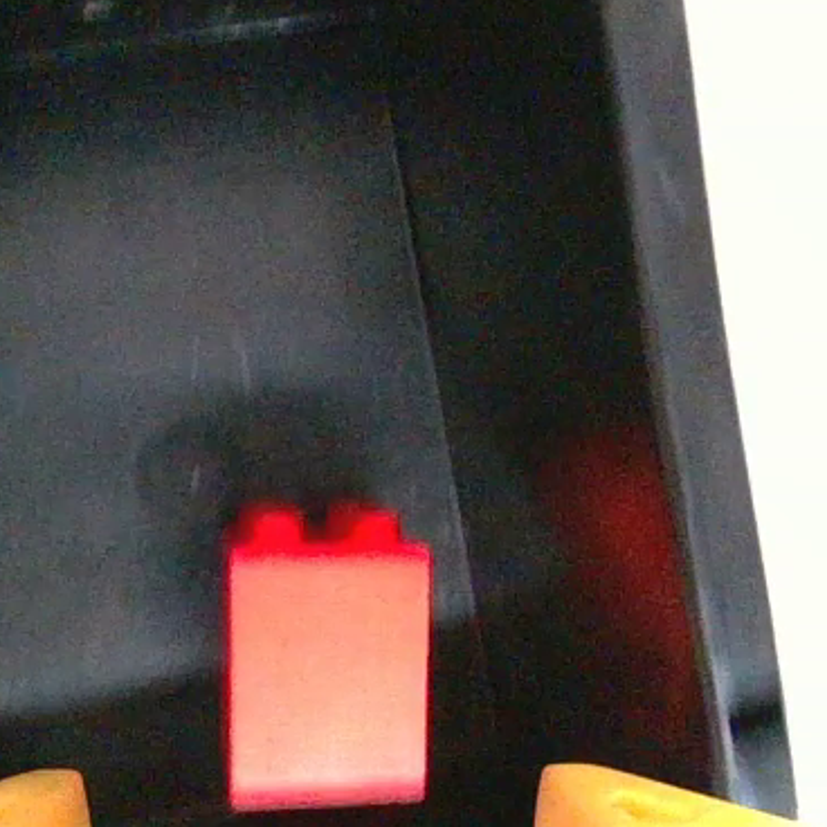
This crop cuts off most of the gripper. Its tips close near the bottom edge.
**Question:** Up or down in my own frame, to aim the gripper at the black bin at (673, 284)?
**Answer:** up

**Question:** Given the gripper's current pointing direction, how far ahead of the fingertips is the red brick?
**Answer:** 3.8 cm

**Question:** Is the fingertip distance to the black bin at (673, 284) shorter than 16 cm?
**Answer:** yes

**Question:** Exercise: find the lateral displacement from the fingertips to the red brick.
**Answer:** right by 0.3 cm

